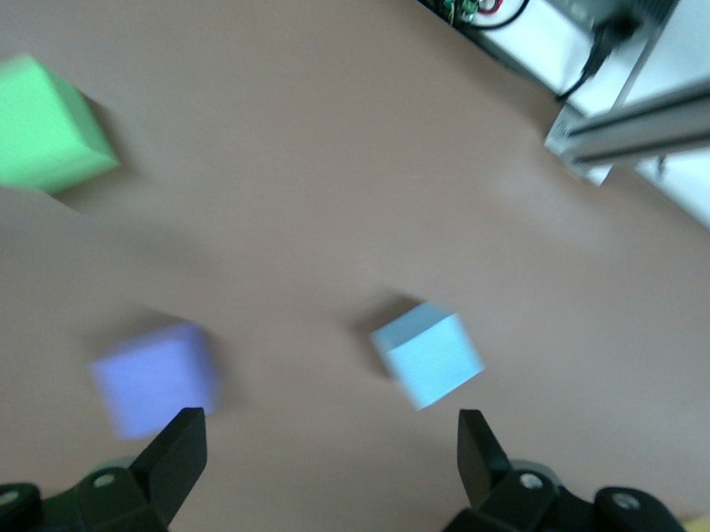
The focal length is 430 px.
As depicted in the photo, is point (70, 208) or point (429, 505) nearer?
point (70, 208)

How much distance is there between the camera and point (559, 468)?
0.468m

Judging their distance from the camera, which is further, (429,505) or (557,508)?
(429,505)

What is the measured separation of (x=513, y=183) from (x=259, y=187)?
0.797 ft

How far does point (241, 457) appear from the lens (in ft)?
1.268

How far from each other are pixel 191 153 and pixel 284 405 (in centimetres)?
23.3

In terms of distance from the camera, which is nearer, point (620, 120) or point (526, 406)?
point (620, 120)

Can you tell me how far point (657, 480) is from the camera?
0.502 meters

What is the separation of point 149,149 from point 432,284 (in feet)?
0.893

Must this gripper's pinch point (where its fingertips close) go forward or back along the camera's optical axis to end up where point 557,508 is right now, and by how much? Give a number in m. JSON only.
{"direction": "back", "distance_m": 0.067}

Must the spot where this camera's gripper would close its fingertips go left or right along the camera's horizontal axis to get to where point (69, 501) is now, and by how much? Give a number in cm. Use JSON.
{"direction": "left", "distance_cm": 5.9}

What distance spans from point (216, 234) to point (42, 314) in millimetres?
149

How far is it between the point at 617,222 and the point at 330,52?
0.340 meters

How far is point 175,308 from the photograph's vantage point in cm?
36.1

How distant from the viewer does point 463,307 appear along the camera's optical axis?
42.3 cm

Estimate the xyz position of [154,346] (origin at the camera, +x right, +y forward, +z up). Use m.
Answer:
(-0.145, 0.304, -0.054)

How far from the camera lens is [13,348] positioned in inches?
13.25

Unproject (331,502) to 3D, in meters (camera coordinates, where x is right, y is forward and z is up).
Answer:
(-0.026, 0.411, -0.223)

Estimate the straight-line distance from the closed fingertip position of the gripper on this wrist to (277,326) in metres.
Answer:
0.227

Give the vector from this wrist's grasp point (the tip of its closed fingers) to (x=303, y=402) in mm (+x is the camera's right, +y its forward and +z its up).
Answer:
(-40, 231, -59)

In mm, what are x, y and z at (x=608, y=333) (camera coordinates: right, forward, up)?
(272, 465, -68)

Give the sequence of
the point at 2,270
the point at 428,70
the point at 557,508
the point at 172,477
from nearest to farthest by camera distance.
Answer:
the point at 557,508, the point at 172,477, the point at 2,270, the point at 428,70

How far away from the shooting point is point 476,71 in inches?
15.74

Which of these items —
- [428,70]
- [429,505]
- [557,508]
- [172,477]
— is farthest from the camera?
[429,505]

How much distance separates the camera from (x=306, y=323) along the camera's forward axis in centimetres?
38.8

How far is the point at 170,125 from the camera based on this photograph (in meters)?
0.346

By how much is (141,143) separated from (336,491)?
35.6cm
